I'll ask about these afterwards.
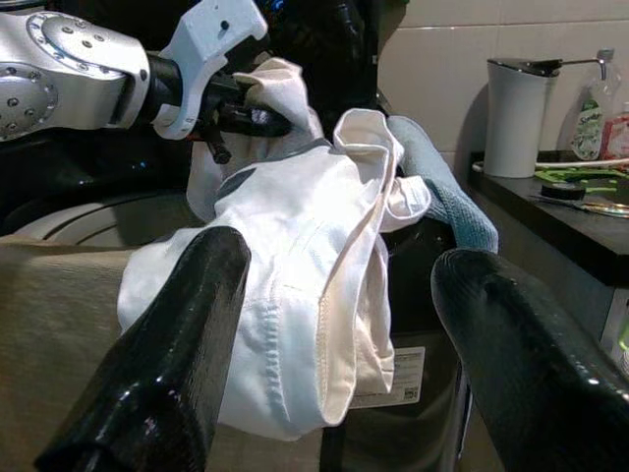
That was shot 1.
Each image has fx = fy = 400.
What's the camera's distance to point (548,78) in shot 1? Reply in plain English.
768 millimetres from the camera.
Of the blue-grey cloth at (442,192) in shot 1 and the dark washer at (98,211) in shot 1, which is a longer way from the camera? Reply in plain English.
The dark washer, I'd say.
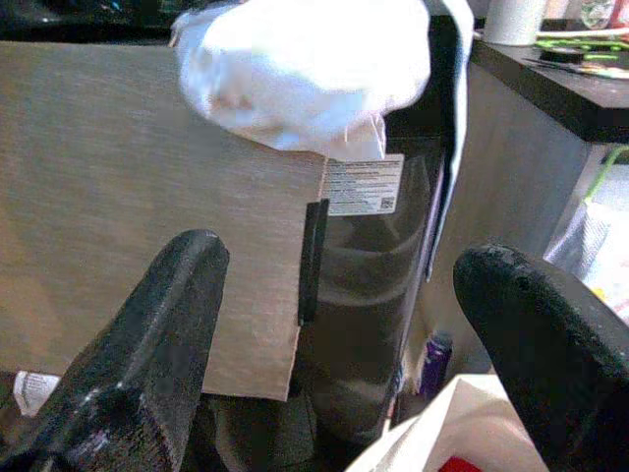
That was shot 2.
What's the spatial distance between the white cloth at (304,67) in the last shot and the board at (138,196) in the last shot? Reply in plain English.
About 166 millimetres apart.
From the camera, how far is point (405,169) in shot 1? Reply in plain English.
I'd say 329 millimetres.
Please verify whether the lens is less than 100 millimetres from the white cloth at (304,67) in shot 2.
no
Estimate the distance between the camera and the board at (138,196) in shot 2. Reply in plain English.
300 millimetres.
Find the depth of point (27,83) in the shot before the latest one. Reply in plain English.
Maybe 225 millimetres.
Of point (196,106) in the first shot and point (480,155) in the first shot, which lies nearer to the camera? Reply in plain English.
Pretty sure it's point (196,106) in the first shot.
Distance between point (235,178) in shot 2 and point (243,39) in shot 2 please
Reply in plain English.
About 101 millimetres.
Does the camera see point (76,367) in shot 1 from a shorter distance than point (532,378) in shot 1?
no
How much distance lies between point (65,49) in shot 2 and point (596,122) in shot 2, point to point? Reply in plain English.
That's roughly 546 millimetres.
